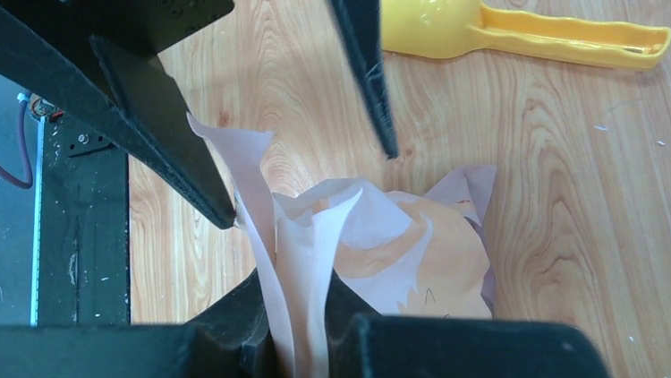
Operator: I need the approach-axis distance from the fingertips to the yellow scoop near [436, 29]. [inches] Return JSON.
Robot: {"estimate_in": 8.2}
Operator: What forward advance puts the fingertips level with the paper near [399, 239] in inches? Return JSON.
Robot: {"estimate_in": 1.1}
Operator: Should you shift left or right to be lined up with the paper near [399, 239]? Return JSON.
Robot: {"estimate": "right"}
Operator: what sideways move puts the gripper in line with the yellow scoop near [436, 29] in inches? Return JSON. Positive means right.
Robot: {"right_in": 4.4}
